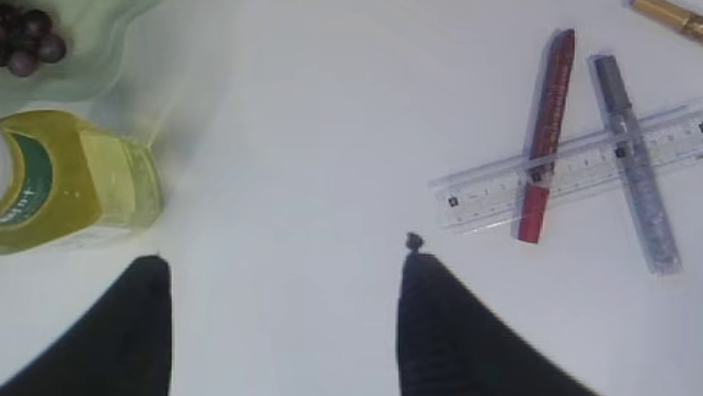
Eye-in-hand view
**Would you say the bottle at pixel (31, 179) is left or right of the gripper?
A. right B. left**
B

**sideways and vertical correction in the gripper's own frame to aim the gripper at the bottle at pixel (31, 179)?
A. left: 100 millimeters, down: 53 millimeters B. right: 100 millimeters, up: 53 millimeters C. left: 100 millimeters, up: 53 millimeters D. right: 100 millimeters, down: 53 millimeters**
A

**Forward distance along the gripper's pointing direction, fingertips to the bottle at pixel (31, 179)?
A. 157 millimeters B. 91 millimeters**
A

